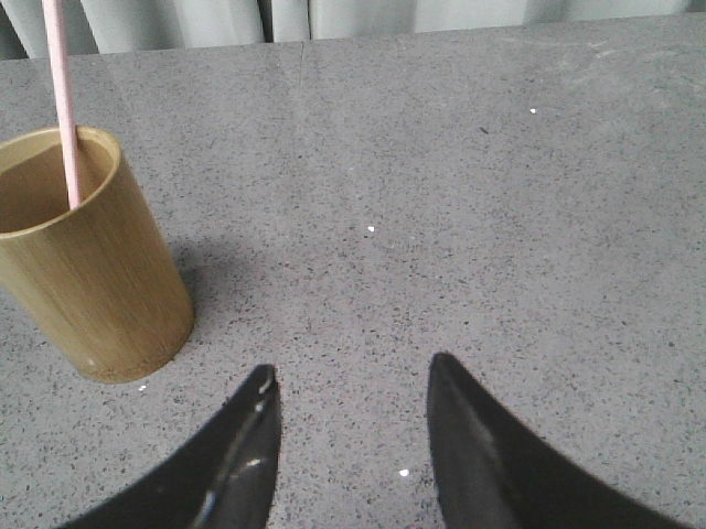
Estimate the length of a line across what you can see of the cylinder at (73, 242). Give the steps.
True span ≈ 14.7 cm
Endpoints: (22, 135), (138, 378)
Apparent span = √((138 - 22)² + (378 - 135)²) = 269 px
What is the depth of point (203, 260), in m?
0.391
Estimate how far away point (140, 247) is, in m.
0.275
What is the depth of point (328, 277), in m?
0.373
